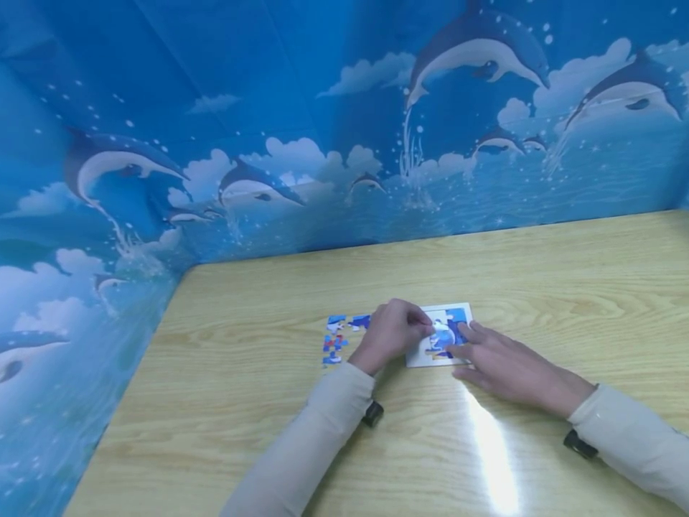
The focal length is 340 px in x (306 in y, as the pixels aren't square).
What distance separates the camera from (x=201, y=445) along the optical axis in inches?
19.82

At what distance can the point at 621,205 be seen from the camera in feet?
1.881

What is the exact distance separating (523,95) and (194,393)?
2.314 ft

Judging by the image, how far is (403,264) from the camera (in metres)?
0.639

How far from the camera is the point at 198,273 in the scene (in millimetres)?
764

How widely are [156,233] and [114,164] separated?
136 mm

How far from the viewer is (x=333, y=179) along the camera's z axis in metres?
0.561

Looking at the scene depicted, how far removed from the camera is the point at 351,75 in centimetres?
43.1

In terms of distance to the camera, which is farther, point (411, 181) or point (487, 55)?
point (411, 181)

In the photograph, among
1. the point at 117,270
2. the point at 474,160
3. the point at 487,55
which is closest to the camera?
the point at 487,55

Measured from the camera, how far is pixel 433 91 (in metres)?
0.443

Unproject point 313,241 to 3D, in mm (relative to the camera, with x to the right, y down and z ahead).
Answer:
(-63, -38, 706)

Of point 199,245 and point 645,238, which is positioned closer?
point 645,238

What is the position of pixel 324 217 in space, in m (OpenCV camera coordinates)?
(-0.037, -0.084, 0.641)

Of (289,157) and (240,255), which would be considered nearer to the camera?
(289,157)

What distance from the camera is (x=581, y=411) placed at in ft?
1.029

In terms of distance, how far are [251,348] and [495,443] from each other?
0.401 metres

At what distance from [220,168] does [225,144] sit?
0.161 feet

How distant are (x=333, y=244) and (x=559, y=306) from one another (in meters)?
0.432

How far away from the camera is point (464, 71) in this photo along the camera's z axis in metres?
0.431

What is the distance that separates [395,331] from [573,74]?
17.44 inches

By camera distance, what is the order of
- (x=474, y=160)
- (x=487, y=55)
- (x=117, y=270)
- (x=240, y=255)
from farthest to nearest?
(x=240, y=255) > (x=117, y=270) > (x=474, y=160) > (x=487, y=55)

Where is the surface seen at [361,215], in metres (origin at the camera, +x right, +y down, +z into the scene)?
(0.033, -0.090, 0.652)
